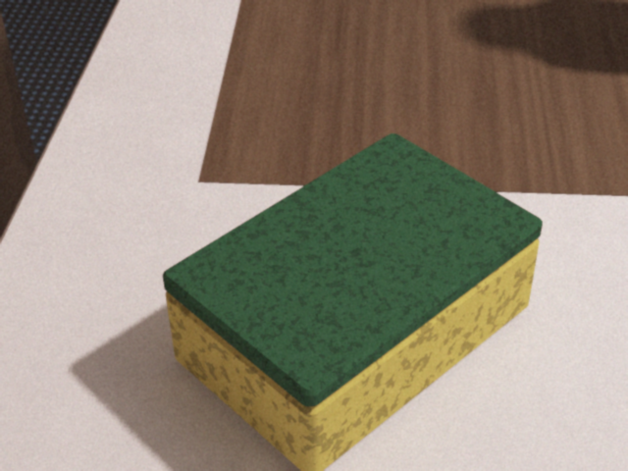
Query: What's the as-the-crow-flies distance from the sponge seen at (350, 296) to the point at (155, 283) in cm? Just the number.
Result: 7.9
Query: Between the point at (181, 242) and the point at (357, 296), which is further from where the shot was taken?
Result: point at (181, 242)
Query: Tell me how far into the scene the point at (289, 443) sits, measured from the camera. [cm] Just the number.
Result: 26.7
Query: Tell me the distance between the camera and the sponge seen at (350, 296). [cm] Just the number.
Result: 27.0
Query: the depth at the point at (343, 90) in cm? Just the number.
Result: 39.8
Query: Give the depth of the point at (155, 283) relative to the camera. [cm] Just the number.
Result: 32.4
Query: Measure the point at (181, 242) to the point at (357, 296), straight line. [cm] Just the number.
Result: 8.7
